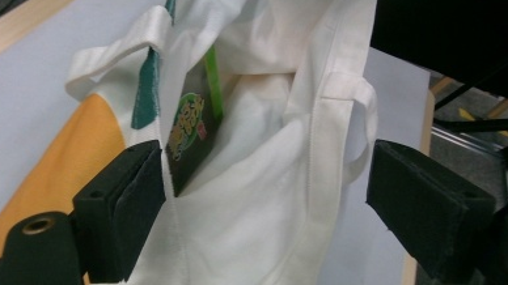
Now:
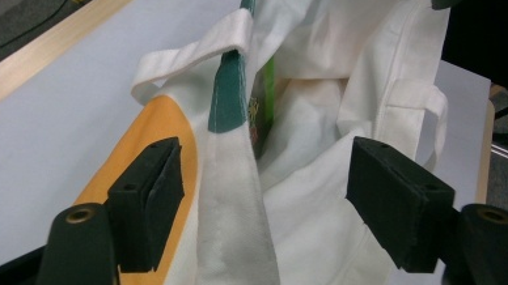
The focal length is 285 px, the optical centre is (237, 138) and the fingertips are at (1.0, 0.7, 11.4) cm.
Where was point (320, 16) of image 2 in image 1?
[260, 12]
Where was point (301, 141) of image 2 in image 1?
[244, 135]
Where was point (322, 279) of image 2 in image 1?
[265, 267]
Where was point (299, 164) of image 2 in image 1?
[239, 157]
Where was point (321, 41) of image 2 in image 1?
[265, 36]
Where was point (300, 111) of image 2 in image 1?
[246, 106]
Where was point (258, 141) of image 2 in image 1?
[208, 137]
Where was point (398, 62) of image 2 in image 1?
[332, 55]
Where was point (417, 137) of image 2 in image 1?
[346, 127]
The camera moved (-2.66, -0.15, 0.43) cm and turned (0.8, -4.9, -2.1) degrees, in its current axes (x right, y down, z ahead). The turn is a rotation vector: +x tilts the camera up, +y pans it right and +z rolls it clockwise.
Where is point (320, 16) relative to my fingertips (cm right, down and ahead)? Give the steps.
Same point in image 1: (260, 12)
Lens distortion: small
With the camera's turn undone = (260, 12) rotated by (-0.8, 4.9, 2.1) degrees = (289, 17)
Parallax in x = 289 - 320 = -31 px
Pixels from centre = 289 - 237 = 52 px
Depth = (focal length · move right - pixels from centre · move ahead) / parallax = (285 · (-2.66) - 52 · 0.43) / (-31) = (-758.1 - 22.36) / (-31) = -780.46 / (-31) = 25.2 cm
Right of the camera = (x - centre x) · depth / focal length = (320 - 237) · 25.2 / 285 = 7.3 cm
Down from the camera = (y - centre y) · depth / focal length = (16 - 138) · 25.2 / 285 = -10.8 cm
From the fingertips = (right, down, depth) - fingertips = (7.3, -10.8, 25.2) - (1.0, 0.7, 11.4) = (6.3, -11.5, 13.8) cm
Would the fingertips close on that exact spot? no
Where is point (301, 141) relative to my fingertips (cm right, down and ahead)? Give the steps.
Same point in image 1: (244, 135)
Lens distortion: small
With the camera's turn undone = (244, 135) rotated by (-0.8, 4.9, 2.1) degrees = (269, 140)
Parallax in x = 269 - 301 = -32 px
Pixels from centre = 269 - 237 = 32 px
Depth = (focal length · move right - pixels from centre · move ahead) / parallax = (285 · (-2.66) - 32 · 0.43) / (-32) = (-758.1 - 13.76) / (-32) = -771.86 / (-32) = 24.1 cm
Right of the camera = (x - centre x) · depth / focal length = (301 - 237) · 24.1 / 285 = 5.4 cm
Down from the camera = (y - centre y) · depth / focal length = (141 - 138) · 24.1 / 285 = 0.3 cm
From the fingertips = (right, down, depth) - fingertips = (5.4, 0.3, 24.1) - (1.0, 0.7, 11.4) = (4.4, -0.4, 12.7) cm
Would the fingertips close on that exact spot? no
